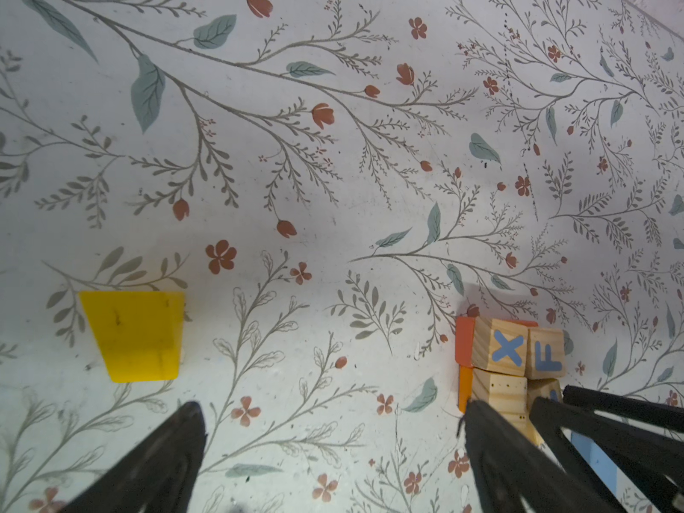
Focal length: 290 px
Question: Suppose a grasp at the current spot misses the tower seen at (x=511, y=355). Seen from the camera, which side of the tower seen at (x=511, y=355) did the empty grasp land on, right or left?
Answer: Left

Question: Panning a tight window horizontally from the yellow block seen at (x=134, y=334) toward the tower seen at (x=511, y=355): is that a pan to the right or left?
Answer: Right

